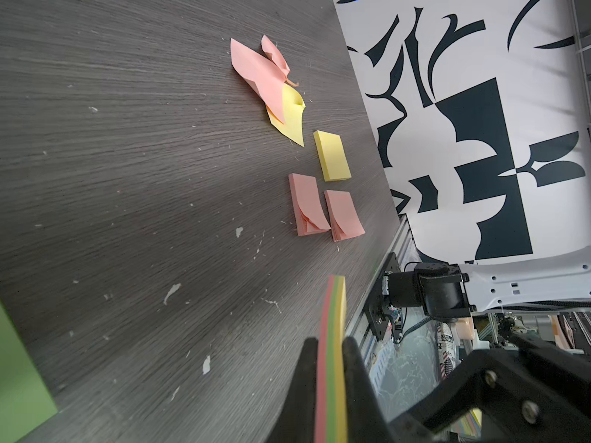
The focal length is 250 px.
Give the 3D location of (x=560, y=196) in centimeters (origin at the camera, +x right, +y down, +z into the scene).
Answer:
(63.4, -5.6, 51.8)

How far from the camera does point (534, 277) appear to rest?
1.070 ft

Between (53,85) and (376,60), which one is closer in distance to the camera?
(53,85)

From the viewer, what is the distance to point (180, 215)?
20.8 centimetres

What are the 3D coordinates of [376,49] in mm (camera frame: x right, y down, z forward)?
(221, -440, 641)

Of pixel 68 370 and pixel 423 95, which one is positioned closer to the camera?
pixel 68 370

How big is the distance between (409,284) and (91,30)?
1.623 ft

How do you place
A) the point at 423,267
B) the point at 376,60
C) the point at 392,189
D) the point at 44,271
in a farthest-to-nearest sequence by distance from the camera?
the point at 392,189 → the point at 376,60 → the point at 423,267 → the point at 44,271

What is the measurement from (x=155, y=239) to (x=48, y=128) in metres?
0.081

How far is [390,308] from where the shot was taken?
47.2cm

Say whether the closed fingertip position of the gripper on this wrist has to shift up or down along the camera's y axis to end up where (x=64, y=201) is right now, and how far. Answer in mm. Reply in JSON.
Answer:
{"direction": "up", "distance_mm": 58}

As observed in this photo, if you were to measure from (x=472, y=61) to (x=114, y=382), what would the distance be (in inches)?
30.80

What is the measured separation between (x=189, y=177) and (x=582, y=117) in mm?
767

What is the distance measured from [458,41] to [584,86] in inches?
10.67

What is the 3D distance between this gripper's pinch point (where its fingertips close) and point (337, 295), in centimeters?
2.0

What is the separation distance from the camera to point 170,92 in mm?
220

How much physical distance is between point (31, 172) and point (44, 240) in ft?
0.115

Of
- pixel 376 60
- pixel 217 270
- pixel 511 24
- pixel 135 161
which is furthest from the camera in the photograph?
pixel 376 60

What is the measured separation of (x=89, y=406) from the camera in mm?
152

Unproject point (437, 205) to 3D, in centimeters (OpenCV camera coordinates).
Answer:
(41.7, -4.4, 68.2)

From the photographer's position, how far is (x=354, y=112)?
1.856ft

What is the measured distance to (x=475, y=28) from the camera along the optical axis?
1.676 feet

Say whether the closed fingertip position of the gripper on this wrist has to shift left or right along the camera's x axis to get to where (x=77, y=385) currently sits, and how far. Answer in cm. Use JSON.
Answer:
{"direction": "left", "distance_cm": 12.7}

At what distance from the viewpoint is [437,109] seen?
60.4 centimetres

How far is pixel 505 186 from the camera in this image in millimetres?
573

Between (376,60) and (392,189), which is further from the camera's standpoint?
(392,189)

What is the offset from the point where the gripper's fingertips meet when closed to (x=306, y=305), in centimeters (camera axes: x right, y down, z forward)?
(0.3, 4.8, 21.0)
